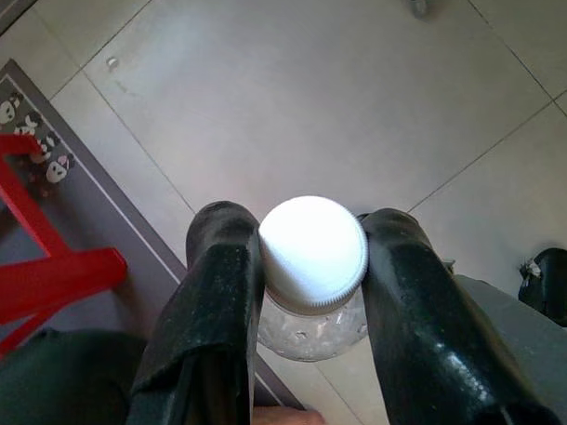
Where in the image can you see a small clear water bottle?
(310,319)

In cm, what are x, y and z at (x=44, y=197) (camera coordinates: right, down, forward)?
(-47.1, -2.9, 73.6)

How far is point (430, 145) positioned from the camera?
0.63 meters

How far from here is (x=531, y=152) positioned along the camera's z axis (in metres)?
0.61

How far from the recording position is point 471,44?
0.61 metres

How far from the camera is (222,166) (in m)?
0.69

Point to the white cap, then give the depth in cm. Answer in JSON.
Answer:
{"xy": [312, 252], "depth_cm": 8.6}

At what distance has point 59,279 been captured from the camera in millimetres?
553

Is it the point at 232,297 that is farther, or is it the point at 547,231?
the point at 547,231

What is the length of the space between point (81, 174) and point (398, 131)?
1.949 feet

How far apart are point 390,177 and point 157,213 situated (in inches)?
16.91

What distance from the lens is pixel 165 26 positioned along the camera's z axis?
2.249 feet

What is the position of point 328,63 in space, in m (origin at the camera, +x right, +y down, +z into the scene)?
(0.077, -0.255, 0.643)

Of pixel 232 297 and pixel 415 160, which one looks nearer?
pixel 232 297

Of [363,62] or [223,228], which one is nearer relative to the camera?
[223,228]

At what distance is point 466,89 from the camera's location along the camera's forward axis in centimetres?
61.4

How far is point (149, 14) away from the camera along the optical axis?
0.69 m

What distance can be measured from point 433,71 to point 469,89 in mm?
66

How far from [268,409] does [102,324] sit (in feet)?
1.16
